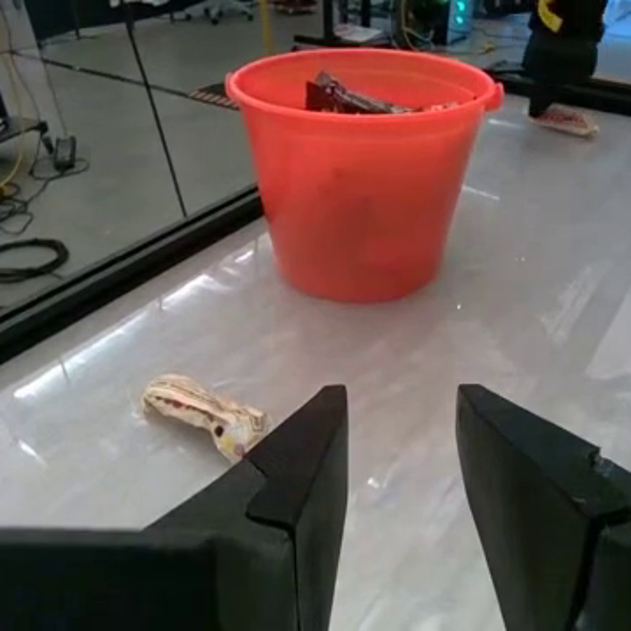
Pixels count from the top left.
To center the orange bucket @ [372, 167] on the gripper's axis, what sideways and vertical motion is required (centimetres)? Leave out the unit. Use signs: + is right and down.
0.1, -3.0
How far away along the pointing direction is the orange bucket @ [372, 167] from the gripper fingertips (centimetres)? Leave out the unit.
21.1
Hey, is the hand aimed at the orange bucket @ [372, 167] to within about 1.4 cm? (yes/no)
No
